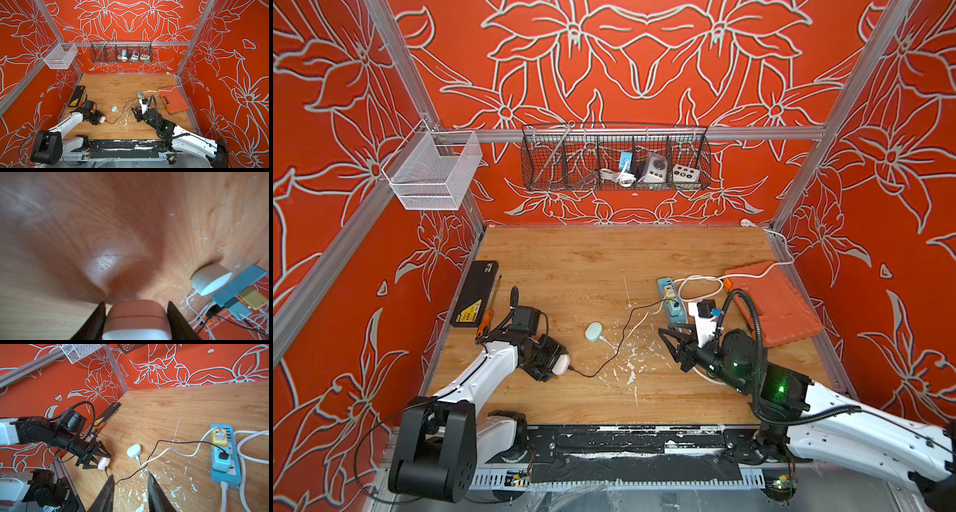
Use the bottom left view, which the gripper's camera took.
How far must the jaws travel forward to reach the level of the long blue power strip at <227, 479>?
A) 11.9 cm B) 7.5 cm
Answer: B) 7.5 cm
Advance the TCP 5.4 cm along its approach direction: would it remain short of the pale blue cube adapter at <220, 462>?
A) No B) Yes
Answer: B) Yes
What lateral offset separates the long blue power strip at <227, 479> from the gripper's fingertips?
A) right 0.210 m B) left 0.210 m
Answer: A) right 0.210 m
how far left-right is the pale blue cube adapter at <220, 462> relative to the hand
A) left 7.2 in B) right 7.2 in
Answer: B) right 7.2 in
